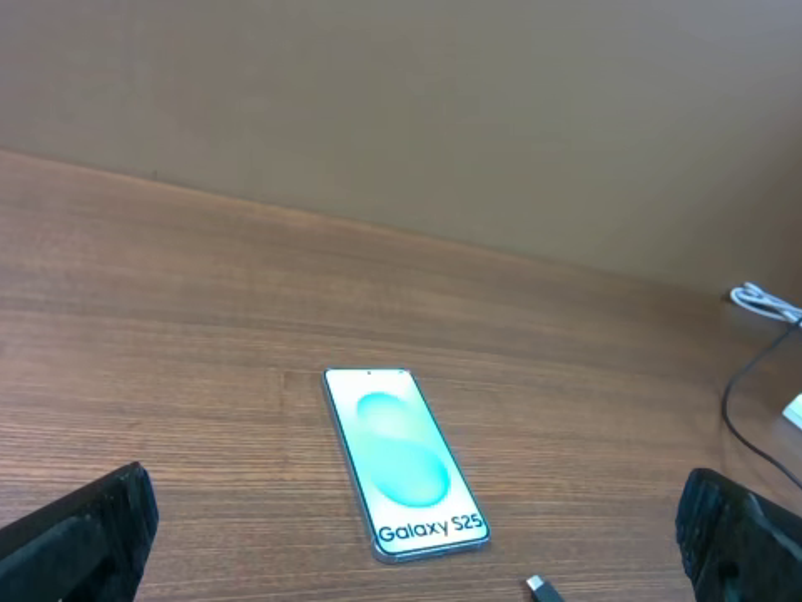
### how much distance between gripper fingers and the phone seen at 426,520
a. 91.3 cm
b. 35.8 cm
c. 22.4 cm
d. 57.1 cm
c

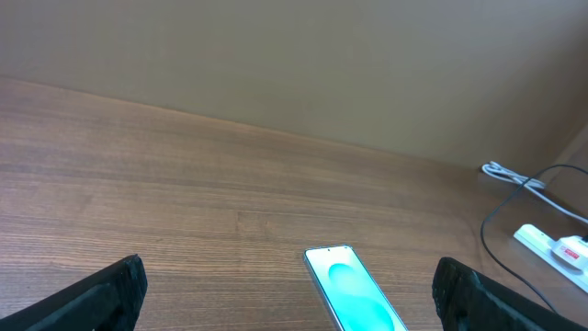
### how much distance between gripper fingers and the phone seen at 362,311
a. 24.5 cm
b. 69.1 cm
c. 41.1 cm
a

